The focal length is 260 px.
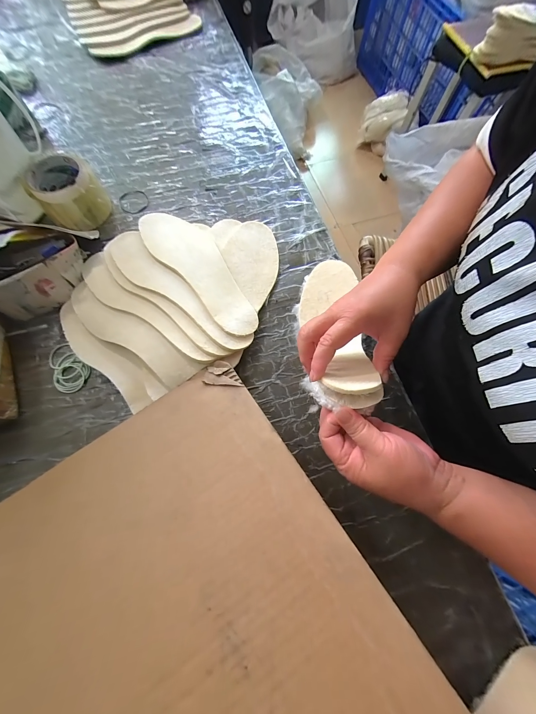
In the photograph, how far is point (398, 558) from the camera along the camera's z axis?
315mm

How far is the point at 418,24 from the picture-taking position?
141.1cm

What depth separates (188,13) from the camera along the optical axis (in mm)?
637

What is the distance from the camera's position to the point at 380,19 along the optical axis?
1.682m

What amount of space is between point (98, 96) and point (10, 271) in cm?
46.7

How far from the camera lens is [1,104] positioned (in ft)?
1.638

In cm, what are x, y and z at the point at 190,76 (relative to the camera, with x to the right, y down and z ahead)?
(-17.5, -63.1, 59.4)

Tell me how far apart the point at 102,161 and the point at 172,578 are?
676 millimetres

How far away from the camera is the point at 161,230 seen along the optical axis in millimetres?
439

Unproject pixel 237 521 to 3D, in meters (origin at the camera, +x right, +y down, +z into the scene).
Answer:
(-0.028, 0.156, 0.250)

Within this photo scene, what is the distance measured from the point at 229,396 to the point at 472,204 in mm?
333

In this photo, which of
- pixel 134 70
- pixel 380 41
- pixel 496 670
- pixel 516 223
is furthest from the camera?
pixel 380 41

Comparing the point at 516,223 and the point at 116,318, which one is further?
the point at 116,318

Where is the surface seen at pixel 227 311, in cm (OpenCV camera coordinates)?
(-5.8, -6.6, 38.1)

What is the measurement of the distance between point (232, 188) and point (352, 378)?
44.6cm

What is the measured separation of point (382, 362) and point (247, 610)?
0.250 m

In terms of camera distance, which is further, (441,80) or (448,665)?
(441,80)

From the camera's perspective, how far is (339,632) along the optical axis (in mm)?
198

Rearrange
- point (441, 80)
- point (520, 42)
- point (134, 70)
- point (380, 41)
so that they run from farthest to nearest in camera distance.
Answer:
point (380, 41) > point (441, 80) > point (520, 42) > point (134, 70)

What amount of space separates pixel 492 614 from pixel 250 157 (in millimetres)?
781

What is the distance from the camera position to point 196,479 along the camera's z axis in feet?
0.918

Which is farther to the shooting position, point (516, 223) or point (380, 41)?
point (380, 41)

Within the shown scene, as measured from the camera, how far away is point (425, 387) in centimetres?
46.1
